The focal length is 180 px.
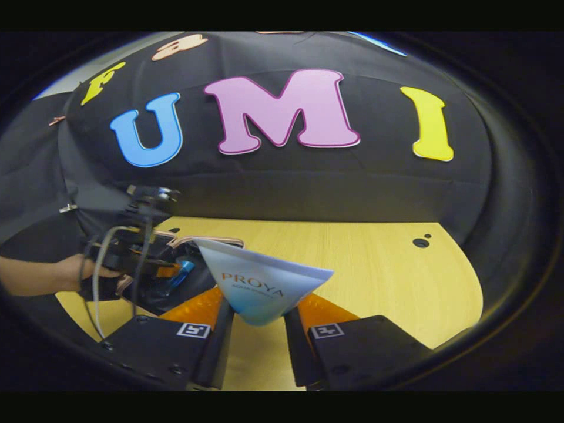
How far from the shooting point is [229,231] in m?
0.578

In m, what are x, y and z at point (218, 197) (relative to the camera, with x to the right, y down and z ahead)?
(-0.206, -0.056, 0.557)

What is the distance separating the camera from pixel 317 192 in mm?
500

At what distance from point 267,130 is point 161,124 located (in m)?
0.342

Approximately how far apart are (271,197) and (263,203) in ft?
0.122

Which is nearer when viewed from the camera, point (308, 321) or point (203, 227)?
point (308, 321)

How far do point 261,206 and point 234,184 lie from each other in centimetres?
11.4

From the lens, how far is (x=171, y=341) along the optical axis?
42mm

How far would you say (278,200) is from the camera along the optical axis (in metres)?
0.537

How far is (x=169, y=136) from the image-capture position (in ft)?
1.369

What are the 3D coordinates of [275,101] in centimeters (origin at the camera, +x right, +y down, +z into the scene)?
(-0.1, -30.6, 34.6)

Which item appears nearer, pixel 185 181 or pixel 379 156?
pixel 379 156

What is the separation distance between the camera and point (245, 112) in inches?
14.58

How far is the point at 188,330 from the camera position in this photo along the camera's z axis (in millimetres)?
55

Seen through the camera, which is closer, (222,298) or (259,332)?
(222,298)

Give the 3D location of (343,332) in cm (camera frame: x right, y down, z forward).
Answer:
(3.4, 6.4, 6.1)

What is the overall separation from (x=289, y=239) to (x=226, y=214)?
0.813 ft

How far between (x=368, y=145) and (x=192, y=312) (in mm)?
495

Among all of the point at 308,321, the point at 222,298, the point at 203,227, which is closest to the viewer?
the point at 308,321

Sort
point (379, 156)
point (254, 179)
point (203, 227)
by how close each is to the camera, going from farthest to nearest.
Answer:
point (203, 227), point (254, 179), point (379, 156)

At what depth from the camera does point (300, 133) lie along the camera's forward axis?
0.396 meters

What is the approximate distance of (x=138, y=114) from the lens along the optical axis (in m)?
0.344
